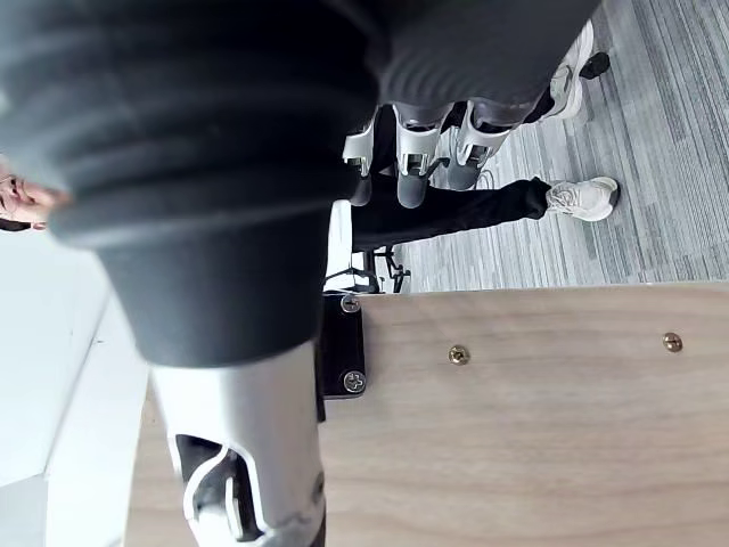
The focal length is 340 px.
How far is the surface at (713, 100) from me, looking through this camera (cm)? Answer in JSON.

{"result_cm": 65.9}

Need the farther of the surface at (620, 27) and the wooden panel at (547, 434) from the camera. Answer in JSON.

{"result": "surface at (620, 27)"}

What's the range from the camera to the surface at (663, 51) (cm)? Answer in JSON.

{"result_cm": 75.2}

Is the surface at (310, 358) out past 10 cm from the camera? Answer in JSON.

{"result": false}

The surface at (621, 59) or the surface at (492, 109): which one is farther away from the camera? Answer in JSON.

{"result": "surface at (621, 59)"}

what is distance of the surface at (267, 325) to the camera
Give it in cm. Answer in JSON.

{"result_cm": 5.5}

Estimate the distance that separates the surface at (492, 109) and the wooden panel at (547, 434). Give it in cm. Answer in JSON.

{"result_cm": 13.2}

